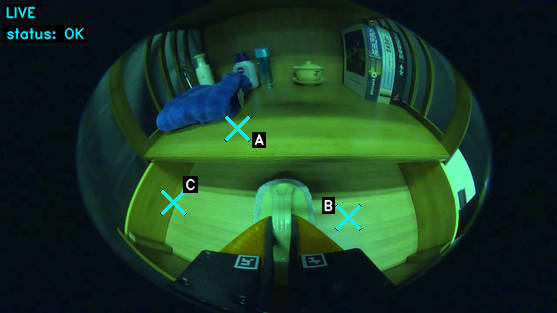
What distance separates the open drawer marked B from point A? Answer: About 23.5 centimetres, straight-line.
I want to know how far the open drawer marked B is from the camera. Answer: Depth: 20.0 centimetres.
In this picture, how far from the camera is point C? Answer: 23.6 centimetres or so.
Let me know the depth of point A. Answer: Looks like 19.1 centimetres.
